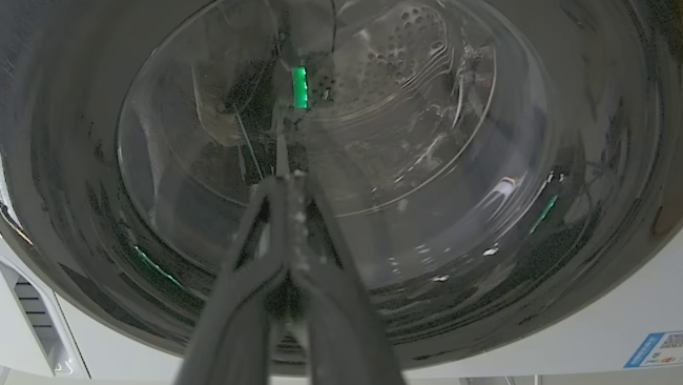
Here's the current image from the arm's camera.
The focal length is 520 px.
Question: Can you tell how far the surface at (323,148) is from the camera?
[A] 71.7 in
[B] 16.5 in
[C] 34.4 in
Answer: B

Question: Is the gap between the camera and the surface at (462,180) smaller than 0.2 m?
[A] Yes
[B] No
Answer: B

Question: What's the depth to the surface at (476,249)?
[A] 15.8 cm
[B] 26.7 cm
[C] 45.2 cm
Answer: C

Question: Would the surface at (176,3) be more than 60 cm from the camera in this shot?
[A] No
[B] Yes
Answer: A

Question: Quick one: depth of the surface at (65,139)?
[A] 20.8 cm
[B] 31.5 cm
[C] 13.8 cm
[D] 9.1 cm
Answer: B

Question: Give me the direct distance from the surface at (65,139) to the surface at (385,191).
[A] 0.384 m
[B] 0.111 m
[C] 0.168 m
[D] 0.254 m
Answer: D

